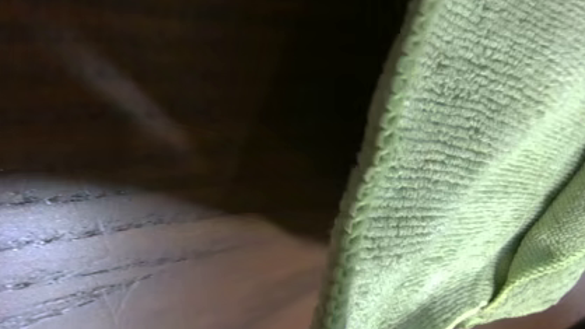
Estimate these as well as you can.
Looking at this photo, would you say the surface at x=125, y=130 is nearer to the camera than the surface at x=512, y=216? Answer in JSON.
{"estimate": true}
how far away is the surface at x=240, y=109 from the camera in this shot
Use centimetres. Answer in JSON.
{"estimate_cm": 9.0}
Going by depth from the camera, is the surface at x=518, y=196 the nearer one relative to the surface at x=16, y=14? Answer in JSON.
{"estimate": false}
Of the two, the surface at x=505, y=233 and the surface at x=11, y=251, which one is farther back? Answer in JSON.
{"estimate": "surface at x=505, y=233"}
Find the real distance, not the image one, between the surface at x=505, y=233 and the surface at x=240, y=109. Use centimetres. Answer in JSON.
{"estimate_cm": 14.1}
